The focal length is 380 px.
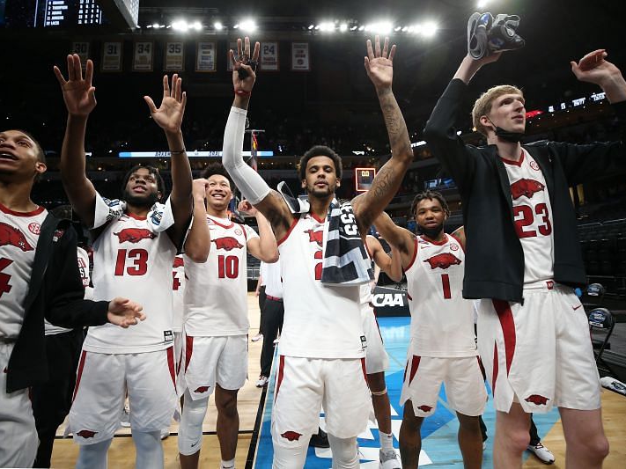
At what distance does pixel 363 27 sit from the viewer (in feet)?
54.5

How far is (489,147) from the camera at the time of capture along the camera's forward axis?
7.34 feet

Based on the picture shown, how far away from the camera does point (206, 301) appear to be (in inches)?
126

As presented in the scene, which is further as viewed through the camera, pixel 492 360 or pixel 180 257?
pixel 180 257

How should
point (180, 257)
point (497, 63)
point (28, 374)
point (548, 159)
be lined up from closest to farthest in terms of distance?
1. point (28, 374)
2. point (548, 159)
3. point (180, 257)
4. point (497, 63)

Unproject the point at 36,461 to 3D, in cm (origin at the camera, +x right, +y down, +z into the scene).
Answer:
(-209, 172, 284)

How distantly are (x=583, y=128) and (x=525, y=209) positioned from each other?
977 inches

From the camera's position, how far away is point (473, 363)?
113 inches

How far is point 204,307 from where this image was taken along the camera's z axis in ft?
10.5

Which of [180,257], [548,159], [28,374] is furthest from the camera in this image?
[180,257]

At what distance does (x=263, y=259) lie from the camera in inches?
128

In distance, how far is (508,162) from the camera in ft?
7.18

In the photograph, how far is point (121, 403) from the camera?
93.2 inches

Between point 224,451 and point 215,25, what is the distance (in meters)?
17.1

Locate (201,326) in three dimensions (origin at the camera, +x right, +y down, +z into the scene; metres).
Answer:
(-0.93, 0.77, 3.12)

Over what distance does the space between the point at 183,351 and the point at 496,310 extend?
2430 mm

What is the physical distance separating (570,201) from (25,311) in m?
2.94

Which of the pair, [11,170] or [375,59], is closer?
[11,170]

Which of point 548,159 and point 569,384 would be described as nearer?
point 569,384

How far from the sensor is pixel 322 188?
2513mm

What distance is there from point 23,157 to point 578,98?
2679 centimetres

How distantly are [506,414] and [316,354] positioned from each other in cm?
100

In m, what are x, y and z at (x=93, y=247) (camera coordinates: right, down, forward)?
(-1.52, 0.09, 2.60)
